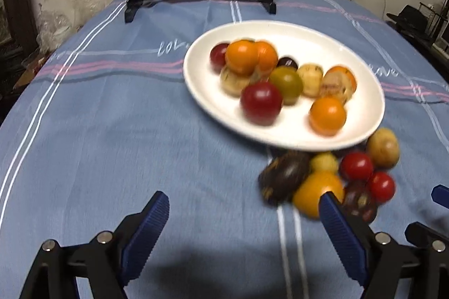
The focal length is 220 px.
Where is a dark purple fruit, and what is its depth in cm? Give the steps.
Position in the image: (285, 174)
Endpoints: (263, 198), (304, 152)
Apparent size = √((304 - 263)² + (198 - 152)²) = 62 px
Physical size ≈ 4.8 cm
Distance = focal length · physical size / apparent size = 220 · 4.8 / 62 = 17.0 cm
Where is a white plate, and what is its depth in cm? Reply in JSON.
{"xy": [307, 45], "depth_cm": 32.7}
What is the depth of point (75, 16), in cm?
88.9
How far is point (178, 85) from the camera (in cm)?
25.7
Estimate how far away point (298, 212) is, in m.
0.171
